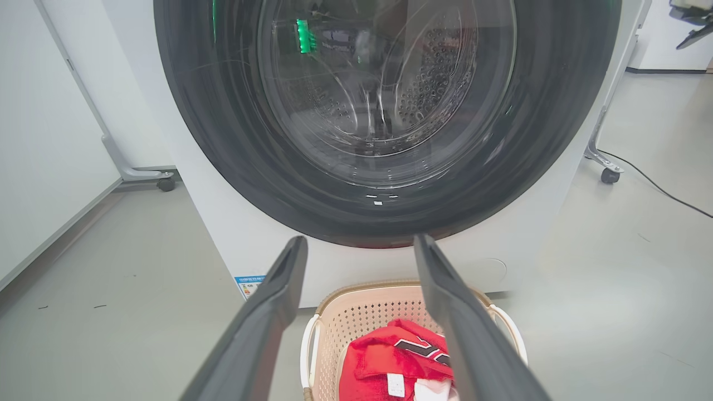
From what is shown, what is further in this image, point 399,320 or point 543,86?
point 399,320

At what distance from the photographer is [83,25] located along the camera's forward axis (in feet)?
2.172

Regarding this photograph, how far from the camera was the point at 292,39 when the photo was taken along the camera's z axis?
0.320 metres

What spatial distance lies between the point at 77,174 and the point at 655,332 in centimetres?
144.2

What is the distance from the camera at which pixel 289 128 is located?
370 mm

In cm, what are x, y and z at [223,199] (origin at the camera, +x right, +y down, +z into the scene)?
(-20.1, 0.4, 40.6)

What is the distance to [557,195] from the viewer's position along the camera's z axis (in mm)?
419

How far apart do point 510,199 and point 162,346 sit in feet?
2.212

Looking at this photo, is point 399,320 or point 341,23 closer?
point 341,23

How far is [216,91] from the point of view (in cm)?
29.7

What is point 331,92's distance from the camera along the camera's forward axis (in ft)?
1.227

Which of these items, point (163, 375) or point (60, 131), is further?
point (60, 131)

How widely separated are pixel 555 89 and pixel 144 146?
109.1cm

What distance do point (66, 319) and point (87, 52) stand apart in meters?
0.689

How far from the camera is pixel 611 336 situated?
49.5 centimetres

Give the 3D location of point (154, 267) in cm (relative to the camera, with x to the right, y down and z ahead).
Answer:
(-52.1, 18.2, 68.5)

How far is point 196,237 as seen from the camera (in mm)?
768

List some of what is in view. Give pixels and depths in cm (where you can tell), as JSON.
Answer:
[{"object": "washing machine door", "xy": [223, 140], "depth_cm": 31.8}, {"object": "cable", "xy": [677, 199]}, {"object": "basket", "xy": [362, 290], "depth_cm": 45.6}]
